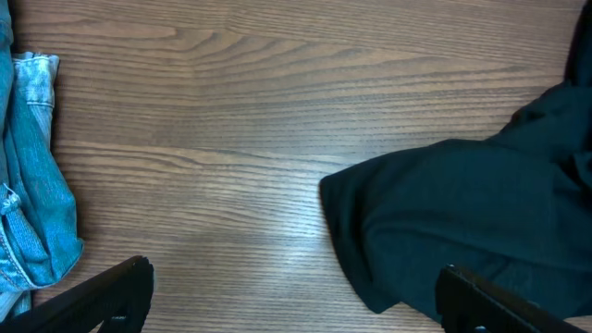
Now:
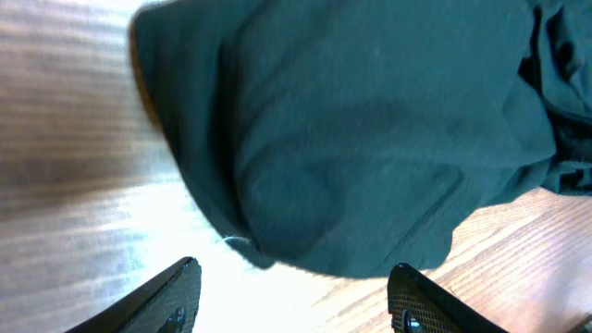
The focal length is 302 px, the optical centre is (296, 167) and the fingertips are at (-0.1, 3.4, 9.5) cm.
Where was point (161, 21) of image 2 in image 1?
[332, 182]
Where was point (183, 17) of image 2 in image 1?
[341, 180]
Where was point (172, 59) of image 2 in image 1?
[336, 197]
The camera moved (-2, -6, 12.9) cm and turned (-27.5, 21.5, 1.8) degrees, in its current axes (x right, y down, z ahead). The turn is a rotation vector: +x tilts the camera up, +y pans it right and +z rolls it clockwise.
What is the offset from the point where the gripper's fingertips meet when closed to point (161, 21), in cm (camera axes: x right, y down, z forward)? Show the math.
Match in image 1: (332, 182)
Lens distortion: small
With the camera's turn undone = (332, 182) rotated by (27.5, -21.5, -1.8) degrees = (210, 25)
Disparity in x = 210 - 161 = 49 px
Pixels from centre = 210 - 296 = -86 px
Depth = (focal length * move right - pixels from centre * move ahead) / disparity = (302 * (-2) - (-86) * 12.9) / 49 = (-604 - (-1109.4)) / 49 = 505.4 / 49 = 10.3 cm
Right of the camera = (x - centre x) * depth / focal length = (161 - 296) * 10.3 / 302 = -4.6 cm
Down from the camera = (y - centre y) * depth / focal length = (21 - 167) * 10.3 / 302 = -5.0 cm
Offset = (right, down, depth) - fingertips = (-4.6, -5.0, 10.3) - (-0.1, 3.4, 9.5) = (-4.5, -8.4, 0.8) cm
Would the fingertips close on that exact spot? no
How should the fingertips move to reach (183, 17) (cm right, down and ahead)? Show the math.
Match in image 1: (341, 180)
Lens distortion: small
With the camera's turn undone = (341, 180) rotated by (27.5, -21.5, -1.8) degrees = (220, 23)
Disparity in x = 220 - 183 = 37 px
Pixels from centre = 220 - 296 = -76 px
Depth = (focal length * move right - pixels from centre * move ahead) / disparity = (302 * (-2) - (-76) * 12.9) / 37 = (-604 - (-980.4)) / 37 = 376.4 / 37 = 10.2 cm
Right of the camera = (x - centre x) * depth / focal length = (183 - 296) * 10.2 / 302 = -3.8 cm
Down from the camera = (y - centre y) * depth / focal length = (17 - 167) * 10.2 / 302 = -5.1 cm
Offset = (right, down, depth) - fingertips = (-3.8, -5.1, 10.2) - (-0.1, 3.4, 9.5) = (-3.7, -8.5, 0.7) cm
Would the fingertips close on that exact spot? no
